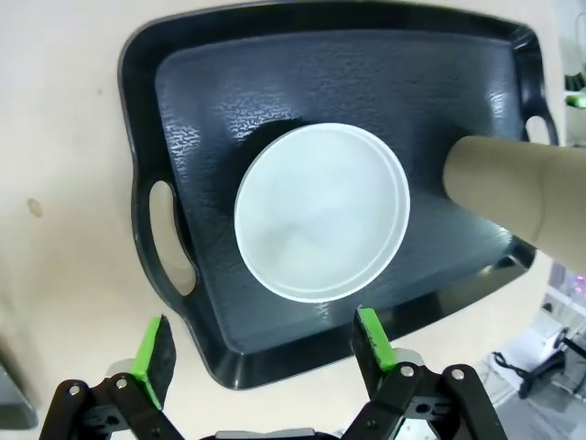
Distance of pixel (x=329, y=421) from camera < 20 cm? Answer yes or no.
No.
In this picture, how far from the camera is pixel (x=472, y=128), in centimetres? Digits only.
27.3
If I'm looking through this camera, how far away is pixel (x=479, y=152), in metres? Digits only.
0.234
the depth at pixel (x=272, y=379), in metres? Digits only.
0.266
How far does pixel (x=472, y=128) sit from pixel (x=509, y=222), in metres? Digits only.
0.110
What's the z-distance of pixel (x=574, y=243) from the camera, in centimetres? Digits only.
14.7
